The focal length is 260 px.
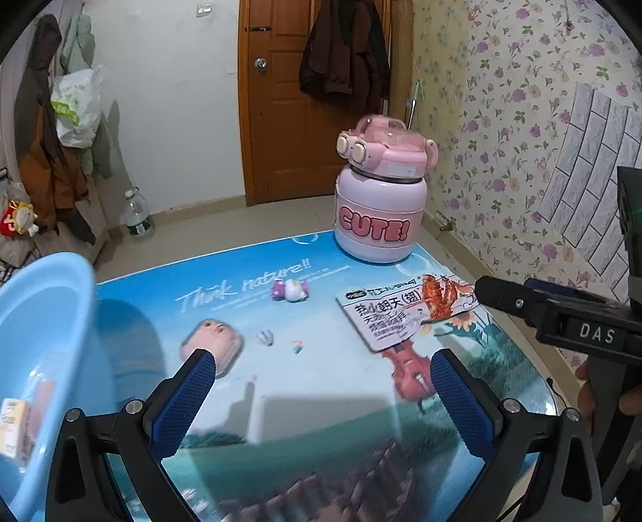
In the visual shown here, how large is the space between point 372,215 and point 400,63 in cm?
149.4

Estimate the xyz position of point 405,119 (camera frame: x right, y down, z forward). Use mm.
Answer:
(488, -838, 1293)

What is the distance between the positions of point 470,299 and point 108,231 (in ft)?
6.19

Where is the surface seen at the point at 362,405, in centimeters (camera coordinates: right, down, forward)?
(3.0, 10.4, 16.2)

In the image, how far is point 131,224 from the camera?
47.51 inches

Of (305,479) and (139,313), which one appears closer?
(305,479)

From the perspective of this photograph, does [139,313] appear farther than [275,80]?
No

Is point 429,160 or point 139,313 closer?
point 139,313

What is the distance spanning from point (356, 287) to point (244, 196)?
143.7 centimetres

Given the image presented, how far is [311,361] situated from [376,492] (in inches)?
4.47

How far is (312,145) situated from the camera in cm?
146.7

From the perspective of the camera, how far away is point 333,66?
1.03m

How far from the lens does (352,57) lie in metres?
1.02

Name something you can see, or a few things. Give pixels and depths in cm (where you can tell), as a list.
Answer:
- table (323, 432): 14.5 cm
- purple-and-white toy (290, 289): 23.8 cm
- small packet (14, 428)
- light blue basin (35, 327)
- small pink case (215, 344): 17.1 cm

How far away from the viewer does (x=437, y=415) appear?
5.97 inches

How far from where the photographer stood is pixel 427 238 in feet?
4.46

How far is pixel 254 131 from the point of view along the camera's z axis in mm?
1311

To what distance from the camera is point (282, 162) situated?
1.48m
